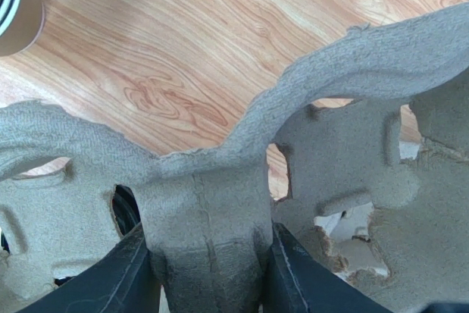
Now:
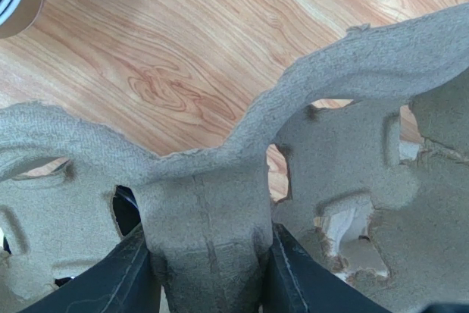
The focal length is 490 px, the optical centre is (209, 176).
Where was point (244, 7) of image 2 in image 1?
[232, 19]
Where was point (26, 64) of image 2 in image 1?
[30, 79]
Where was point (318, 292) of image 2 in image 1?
on the gripper
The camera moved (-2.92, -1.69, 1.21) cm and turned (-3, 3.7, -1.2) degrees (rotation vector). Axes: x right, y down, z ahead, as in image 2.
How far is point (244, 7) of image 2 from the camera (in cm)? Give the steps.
Match in image 1: (232, 19)
Lens distortion: small
Corrected for the turn = (232, 19) rotated by (3, -3.7, 1.2) degrees = (204, -9)
Shift in x = 204 - 244 = -40 px
Pixels from centre = 204 - 209 = -5 px
Depth = (focal length * move right - pixels from centre * move ahead) / shift = (490 * (-2.92) - (-5) * 1.21) / (-40) = (-1430.8 - (-6.05)) / (-40) = -1424.75 / (-40) = 35.6 cm
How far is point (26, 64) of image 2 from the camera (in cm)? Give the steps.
Match in image 1: (30, 79)
Lens distortion: small
Corrected for the turn = (30, 79) rotated by (3, -3.7, 1.2) degrees = (-7, 45)
Shift in x = -7 - 26 = -33 px
Pixels from centre = -7 - 209 = -216 px
Depth = (focal length * move right - pixels from centre * move ahead) / shift = (490 * (-2.92) - (-216) * 1.21) / (-33) = (-1430.8 - (-261.36)) / (-33) = -1169.44 / (-33) = 35.4 cm
